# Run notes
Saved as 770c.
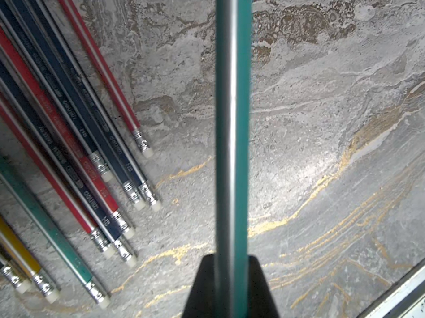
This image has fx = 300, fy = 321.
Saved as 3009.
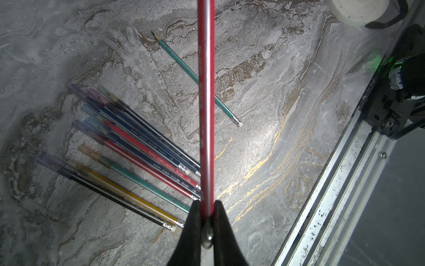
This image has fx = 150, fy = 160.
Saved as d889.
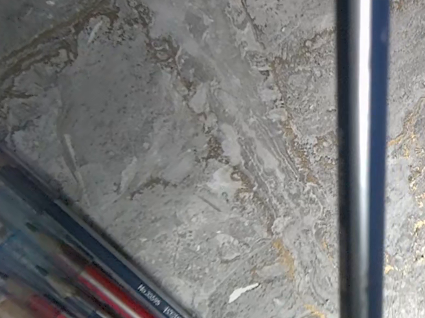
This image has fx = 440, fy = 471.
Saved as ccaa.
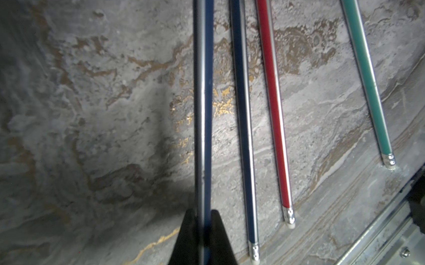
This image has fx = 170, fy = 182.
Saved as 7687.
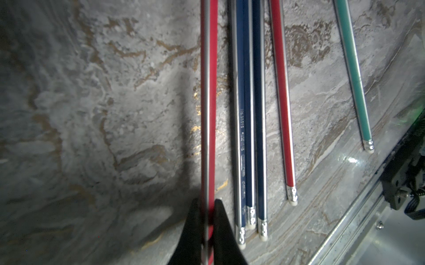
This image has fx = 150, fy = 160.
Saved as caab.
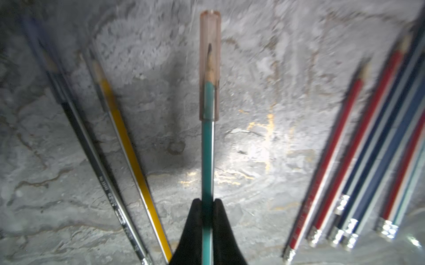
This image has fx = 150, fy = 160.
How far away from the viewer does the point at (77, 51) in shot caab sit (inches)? 3.9 inches
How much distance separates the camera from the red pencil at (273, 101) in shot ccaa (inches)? 4.1 inches
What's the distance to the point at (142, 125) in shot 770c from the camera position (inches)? 7.9 inches
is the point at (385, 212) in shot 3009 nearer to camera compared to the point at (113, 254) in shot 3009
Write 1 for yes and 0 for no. 0
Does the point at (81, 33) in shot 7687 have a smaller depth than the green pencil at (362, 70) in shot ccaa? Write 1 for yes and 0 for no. 1
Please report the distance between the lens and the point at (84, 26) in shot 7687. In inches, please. 2.4 inches
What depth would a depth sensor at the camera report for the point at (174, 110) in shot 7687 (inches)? 3.2 inches
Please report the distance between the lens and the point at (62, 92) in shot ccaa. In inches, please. 2.8 inches
